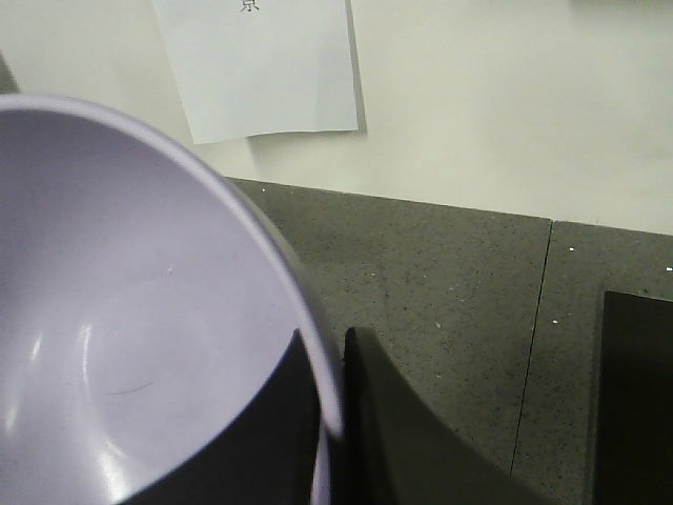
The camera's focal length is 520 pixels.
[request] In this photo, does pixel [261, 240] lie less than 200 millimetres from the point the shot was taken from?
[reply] yes
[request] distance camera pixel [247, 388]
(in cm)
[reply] ~14.7 centimetres
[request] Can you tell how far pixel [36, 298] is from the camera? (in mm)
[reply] ~158 millimetres
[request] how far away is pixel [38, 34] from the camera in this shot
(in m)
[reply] ~0.774 metres
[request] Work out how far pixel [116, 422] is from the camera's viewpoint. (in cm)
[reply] ~15.9 centimetres
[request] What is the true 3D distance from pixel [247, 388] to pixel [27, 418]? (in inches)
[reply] ~2.7 inches
